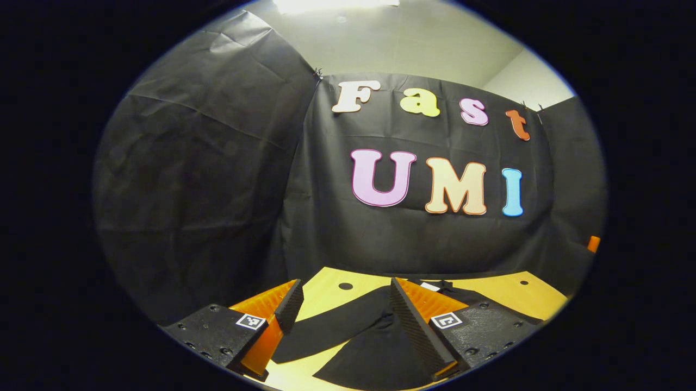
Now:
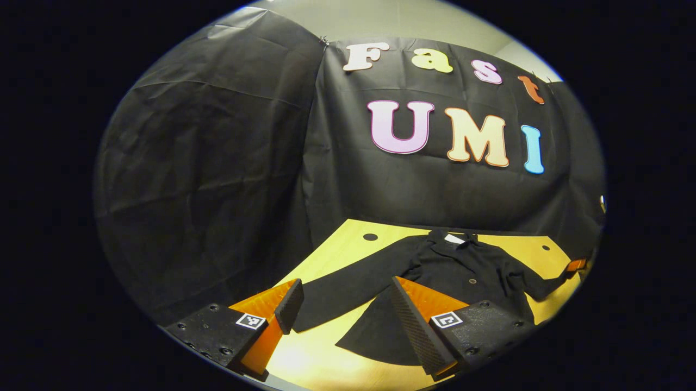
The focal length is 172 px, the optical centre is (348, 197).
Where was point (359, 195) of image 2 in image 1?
[336, 244]
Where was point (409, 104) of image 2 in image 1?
[392, 154]
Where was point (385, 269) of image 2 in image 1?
[359, 316]
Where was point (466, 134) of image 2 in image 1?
[445, 185]
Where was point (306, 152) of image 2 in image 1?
[287, 197]
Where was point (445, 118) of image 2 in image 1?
[426, 168]
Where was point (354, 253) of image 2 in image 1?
[329, 301]
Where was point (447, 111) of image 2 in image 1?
[428, 161]
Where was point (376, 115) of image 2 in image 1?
[358, 166]
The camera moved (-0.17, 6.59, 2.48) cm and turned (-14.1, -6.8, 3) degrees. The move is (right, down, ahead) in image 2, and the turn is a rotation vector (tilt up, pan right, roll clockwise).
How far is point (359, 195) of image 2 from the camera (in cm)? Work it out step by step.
Match in image 1: (336, 244)
Lens distortion: too large to triangulate
Depth by eye ≈ 85.5 cm
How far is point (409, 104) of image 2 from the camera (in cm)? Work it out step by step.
Match in image 1: (392, 154)
Lens distortion: too large to triangulate
Depth by eye ≈ 67.2 cm
